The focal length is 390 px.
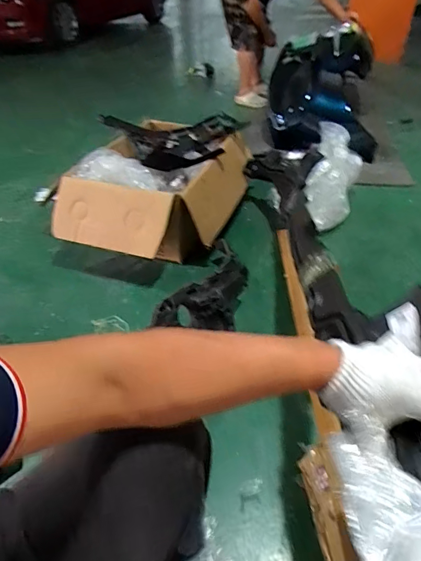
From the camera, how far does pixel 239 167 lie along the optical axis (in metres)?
1.750

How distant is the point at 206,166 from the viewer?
1.513 metres

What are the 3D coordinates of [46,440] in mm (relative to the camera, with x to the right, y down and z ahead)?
(-139, 136, 332)

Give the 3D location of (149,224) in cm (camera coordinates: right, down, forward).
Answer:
(-20.3, -18.4, 129.2)

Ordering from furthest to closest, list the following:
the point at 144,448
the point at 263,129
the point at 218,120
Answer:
the point at 263,129 > the point at 218,120 > the point at 144,448

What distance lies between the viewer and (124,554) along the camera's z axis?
0.385m

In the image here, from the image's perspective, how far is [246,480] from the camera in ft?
2.708

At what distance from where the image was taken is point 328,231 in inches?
62.34

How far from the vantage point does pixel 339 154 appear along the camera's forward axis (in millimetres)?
1682

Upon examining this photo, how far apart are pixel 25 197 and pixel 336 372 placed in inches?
76.96

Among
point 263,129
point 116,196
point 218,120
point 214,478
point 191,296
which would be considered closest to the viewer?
point 214,478

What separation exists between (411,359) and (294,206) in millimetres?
930

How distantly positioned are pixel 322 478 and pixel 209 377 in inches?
19.16

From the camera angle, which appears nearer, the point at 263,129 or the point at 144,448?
the point at 144,448

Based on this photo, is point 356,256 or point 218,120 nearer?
point 356,256

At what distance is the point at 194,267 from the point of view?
1.467 meters

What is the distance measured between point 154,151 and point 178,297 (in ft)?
2.340

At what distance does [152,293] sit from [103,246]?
23.5 centimetres

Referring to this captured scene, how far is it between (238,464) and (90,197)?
1.011m

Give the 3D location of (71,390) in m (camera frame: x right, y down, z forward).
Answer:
(-0.122, 0.097, 0.344)

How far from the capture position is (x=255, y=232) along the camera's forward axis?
1606mm

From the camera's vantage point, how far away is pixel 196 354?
0.406 metres

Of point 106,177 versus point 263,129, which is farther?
point 263,129
